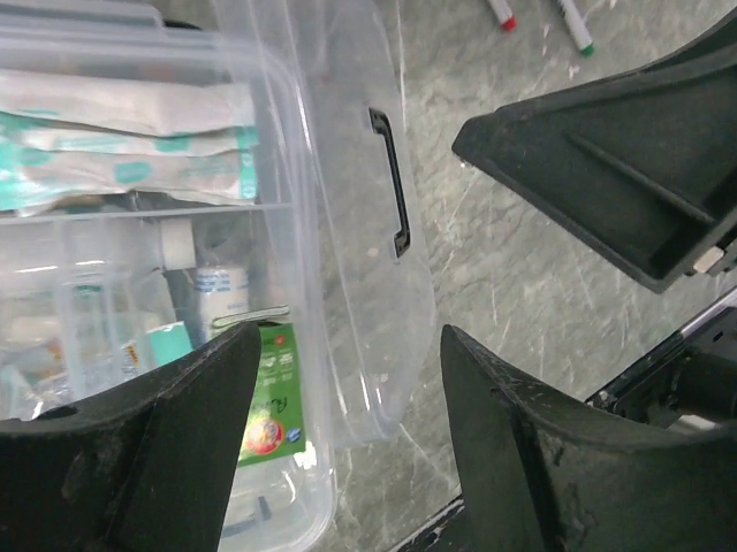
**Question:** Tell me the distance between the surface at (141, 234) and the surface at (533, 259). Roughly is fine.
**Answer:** about 29 centimeters

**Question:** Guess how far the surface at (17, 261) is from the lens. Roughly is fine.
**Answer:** about 22 centimeters

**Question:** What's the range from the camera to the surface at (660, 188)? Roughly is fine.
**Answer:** about 13 centimeters

